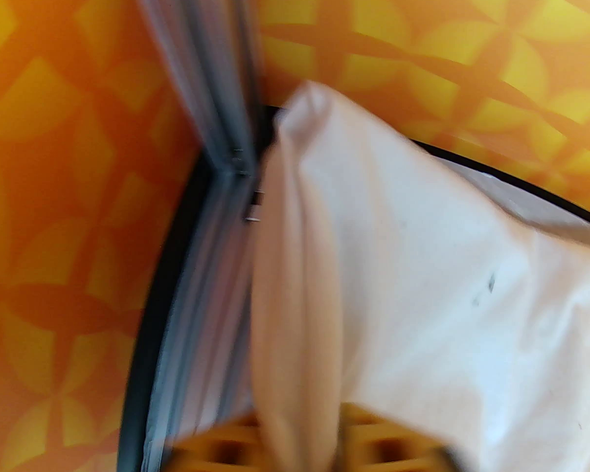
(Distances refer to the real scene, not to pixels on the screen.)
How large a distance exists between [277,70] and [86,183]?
0.12m

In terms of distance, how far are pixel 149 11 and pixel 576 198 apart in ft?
0.96

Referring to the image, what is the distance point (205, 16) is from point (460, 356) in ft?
0.64

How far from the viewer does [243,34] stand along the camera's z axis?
0.13 meters

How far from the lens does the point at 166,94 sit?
14.0 centimetres

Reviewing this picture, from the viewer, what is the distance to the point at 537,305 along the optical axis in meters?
0.15

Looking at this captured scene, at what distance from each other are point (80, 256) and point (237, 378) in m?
0.10

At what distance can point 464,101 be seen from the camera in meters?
0.15

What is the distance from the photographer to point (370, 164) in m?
0.14

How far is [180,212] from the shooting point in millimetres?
187

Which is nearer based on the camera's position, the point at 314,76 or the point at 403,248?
the point at 403,248

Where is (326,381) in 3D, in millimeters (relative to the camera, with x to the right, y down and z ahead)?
(8, 38, 79)

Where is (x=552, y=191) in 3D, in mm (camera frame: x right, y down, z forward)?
(193, -35, 184)

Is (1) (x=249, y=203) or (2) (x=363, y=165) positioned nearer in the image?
(2) (x=363, y=165)

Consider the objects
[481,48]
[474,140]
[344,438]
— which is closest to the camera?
[344,438]

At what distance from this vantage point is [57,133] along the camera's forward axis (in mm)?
78

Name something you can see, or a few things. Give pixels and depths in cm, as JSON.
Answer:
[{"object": "aluminium corner post", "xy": [217, 107], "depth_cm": 16.5}]

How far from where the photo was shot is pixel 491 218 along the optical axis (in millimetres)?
148
